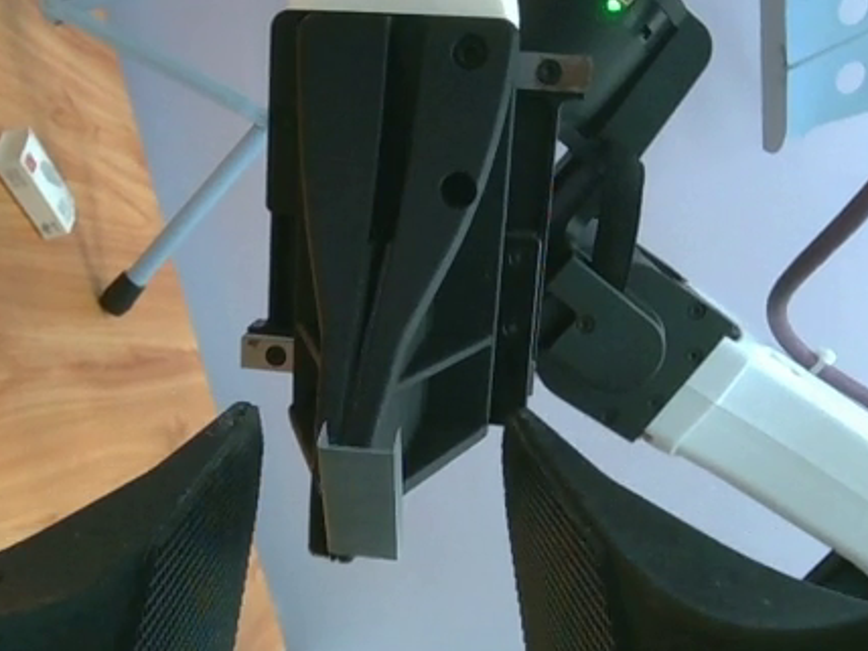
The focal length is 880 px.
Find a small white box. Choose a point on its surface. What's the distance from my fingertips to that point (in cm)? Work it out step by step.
Where the fingertips would meet: at (378, 422), depth ≈ 14.9 cm
Small white box: at (23, 163), depth ≈ 45.4 cm
Ahead = object depth - fingertip depth = 45.4 - 14.9 = 30.5 cm
Right of the fingertips ≈ -18.6 cm
Down from the fingertips ≈ -9.6 cm
Distance = sqrt(ahead^2 + right^2 + down^2) = sqrt(30.5^2 + (-18.6)^2 + (-9.6)^2) = 37.0 cm
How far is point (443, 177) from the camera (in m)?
0.192
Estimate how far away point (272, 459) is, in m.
0.782
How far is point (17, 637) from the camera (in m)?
0.051
